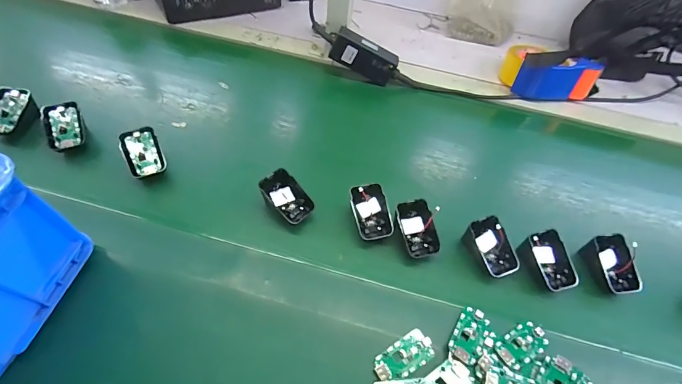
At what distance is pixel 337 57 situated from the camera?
0.600m

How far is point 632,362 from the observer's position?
0.365 metres

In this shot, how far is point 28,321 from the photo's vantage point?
325mm

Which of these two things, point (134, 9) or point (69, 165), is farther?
point (134, 9)

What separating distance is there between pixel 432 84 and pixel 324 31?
0.217 meters

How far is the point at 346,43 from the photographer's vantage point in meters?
0.578

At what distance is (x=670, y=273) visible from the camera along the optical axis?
451 mm

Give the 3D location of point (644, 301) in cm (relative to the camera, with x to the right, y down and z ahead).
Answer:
(37.6, 13.6, 42.7)

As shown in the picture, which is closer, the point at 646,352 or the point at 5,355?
the point at 5,355

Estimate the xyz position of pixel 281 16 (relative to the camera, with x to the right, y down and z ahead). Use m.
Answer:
(-0.129, -0.378, 0.744)

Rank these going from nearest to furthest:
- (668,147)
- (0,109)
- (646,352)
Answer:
(646,352)
(0,109)
(668,147)

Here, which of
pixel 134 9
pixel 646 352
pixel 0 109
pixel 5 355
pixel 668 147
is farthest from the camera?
pixel 134 9

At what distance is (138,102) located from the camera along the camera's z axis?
55.0 centimetres

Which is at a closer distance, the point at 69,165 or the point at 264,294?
the point at 264,294

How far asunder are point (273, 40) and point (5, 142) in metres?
0.454

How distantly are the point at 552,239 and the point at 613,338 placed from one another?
0.137 m

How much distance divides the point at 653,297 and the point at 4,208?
68.5 centimetres

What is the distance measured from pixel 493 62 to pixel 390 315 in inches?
22.57

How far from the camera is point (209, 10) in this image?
0.691 m

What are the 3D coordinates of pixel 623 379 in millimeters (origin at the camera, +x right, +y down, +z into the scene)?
(292, 194, 356)

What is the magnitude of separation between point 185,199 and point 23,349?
0.846ft

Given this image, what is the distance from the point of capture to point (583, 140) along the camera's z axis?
688 millimetres

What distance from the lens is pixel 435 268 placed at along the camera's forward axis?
0.432 metres
